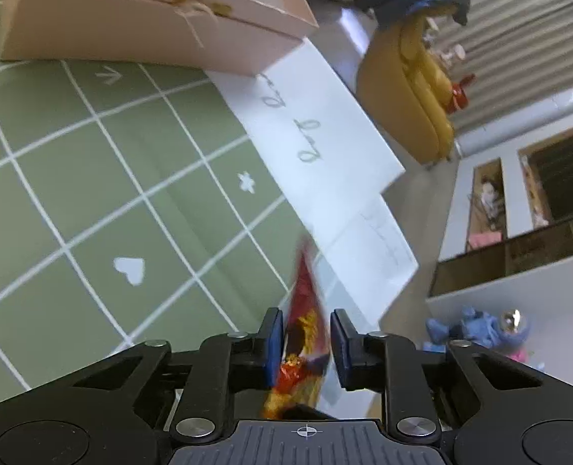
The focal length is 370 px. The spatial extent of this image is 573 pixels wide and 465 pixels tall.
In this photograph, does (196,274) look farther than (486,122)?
No

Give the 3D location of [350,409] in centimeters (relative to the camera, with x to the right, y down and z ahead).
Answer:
(4.2, 12.1, 23.3)

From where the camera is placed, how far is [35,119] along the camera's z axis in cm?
14.0

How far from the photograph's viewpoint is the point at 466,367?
0.078 metres

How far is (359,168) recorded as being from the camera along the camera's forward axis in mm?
323

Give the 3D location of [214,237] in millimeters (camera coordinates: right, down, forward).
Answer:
(-39, 3, 202)

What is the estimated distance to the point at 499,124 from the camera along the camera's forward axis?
154.53 inches

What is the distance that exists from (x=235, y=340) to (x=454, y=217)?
130.67 inches

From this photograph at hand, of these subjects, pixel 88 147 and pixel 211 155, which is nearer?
pixel 88 147

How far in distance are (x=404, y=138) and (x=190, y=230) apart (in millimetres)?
1793

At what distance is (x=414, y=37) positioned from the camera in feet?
4.952

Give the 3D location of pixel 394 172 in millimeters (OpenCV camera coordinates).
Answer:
(100, -56, 337)

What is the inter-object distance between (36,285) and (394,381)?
134 millimetres

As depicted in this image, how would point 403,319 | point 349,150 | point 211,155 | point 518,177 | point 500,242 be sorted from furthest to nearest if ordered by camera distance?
point 518,177 → point 500,242 → point 403,319 → point 349,150 → point 211,155

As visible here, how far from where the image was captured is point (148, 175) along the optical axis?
0.181 meters

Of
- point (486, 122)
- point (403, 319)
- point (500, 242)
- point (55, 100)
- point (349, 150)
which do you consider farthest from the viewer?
point (486, 122)

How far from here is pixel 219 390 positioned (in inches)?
2.87

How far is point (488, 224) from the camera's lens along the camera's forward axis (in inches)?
109.74

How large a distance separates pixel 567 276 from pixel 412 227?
1109mm

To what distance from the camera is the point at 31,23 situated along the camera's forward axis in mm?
121

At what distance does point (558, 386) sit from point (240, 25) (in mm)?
231

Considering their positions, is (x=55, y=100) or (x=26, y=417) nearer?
(x=26, y=417)

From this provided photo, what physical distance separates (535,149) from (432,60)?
2304 mm
